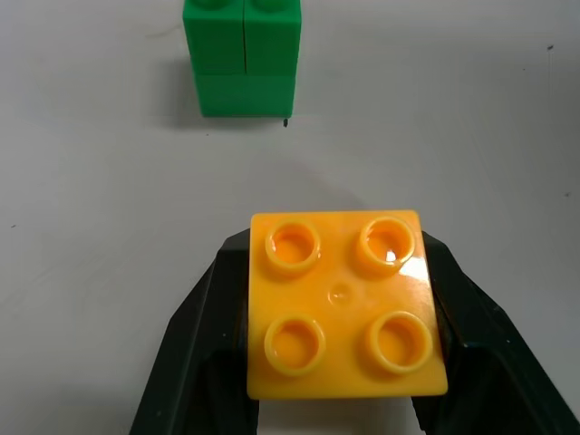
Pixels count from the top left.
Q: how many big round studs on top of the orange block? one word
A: four
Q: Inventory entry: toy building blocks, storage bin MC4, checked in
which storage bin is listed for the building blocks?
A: bin MC4
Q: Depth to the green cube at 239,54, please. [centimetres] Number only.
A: 10.2
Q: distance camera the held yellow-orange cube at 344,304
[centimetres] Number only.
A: 6.6
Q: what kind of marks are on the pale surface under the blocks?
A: small dark specks
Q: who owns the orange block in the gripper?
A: Can't tell who owns it from the photo.
